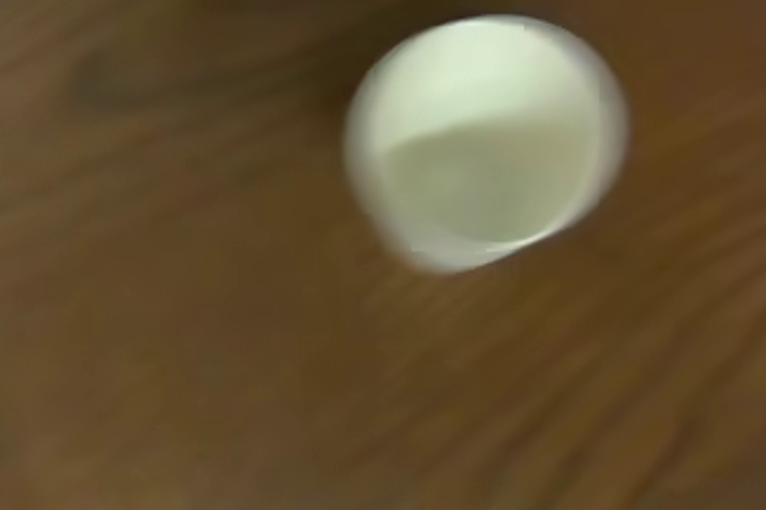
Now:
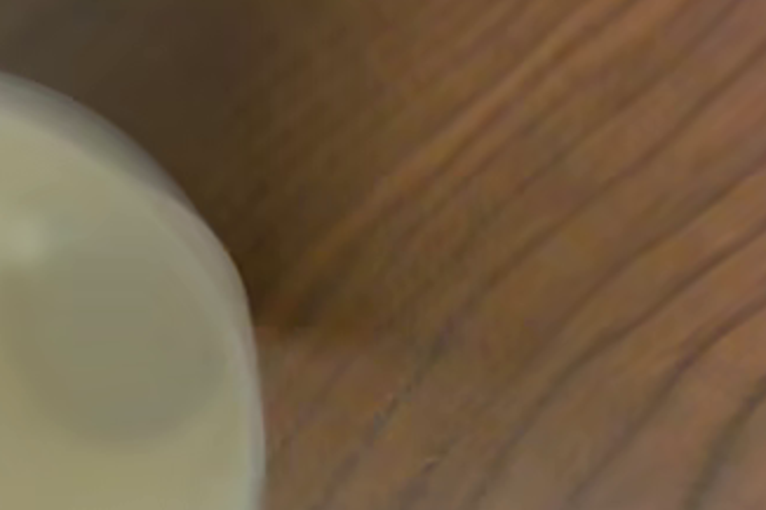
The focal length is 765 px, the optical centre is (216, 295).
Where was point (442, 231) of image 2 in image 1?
[632, 189]
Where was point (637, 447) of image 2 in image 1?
[722, 312]
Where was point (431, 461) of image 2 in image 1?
[609, 303]
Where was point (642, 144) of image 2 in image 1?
[745, 163]
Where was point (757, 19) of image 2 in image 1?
out of view
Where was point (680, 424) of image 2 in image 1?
[746, 304]
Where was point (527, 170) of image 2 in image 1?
[682, 166]
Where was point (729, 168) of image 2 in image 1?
out of view
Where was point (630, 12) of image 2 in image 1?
[748, 97]
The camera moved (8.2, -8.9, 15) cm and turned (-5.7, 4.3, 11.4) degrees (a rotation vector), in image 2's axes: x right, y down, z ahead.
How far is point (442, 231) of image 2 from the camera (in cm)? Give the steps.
Match in image 1: (632, 189)
Lens distortion: small
With the camera's turn undone = (632, 189) rotated by (5.7, -4.3, -11.4) degrees = (534, 42)
Parallax in y = 42 - 231 = -189 px
Pixels from centre = 42 - 295 = -253 px
Depth = (focal length * move down - pixels from centre * move ahead) / parallax = (765 * (-8.9) - (-253) * 15) / (-189) = (-6808.5 - (-3795)) / (-189) = -3013.5 / (-189) = 15.9 cm
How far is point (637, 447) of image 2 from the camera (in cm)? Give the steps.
Match in image 1: (722, 312)
Lens distortion: small
With the camera's turn undone = (722, 312) rotated by (5.7, -4.3, -11.4) degrees = (634, 146)
Parallax in y = 146 - 447 = -301 px
Pixels from centre = 146 - 295 = -149 px
Depth = (focal length * move down - pixels from centre * move ahead) / parallax = (765 * (-8.9) - (-149) * 15) / (-301) = (-6808.5 - (-2235)) / (-301) = -4573.5 / (-301) = 15.2 cm
